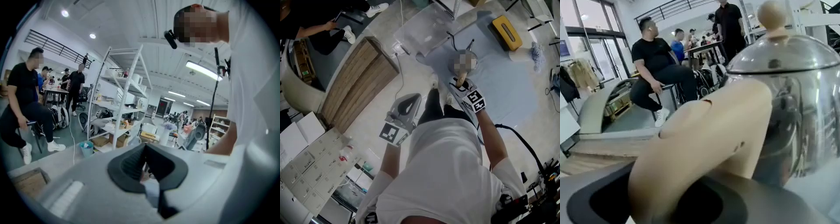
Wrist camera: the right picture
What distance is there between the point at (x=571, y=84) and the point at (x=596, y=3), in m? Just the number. 4.54
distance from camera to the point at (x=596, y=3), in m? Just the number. 2.75
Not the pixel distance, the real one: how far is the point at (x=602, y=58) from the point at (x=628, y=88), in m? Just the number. 2.28
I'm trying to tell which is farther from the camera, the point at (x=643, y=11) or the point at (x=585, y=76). point at (x=643, y=11)
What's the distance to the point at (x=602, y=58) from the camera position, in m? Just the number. 3.20
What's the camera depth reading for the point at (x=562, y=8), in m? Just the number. 1.39
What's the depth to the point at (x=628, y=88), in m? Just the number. 2.55
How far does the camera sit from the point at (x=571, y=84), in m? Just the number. 1.49
